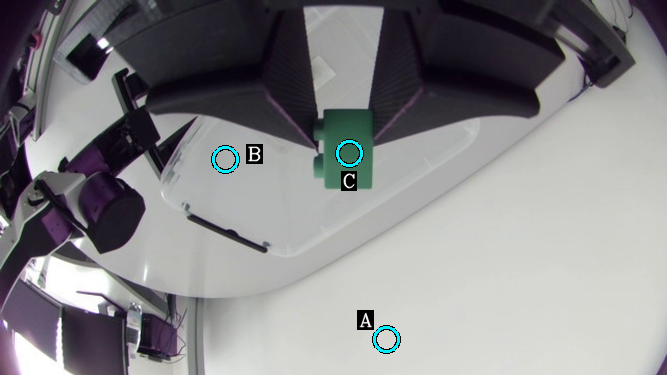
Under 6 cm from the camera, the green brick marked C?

No

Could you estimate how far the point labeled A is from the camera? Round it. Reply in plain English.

Looks like 51 cm.

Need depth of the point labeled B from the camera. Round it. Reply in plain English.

The point labeled B sits about 28 cm away.

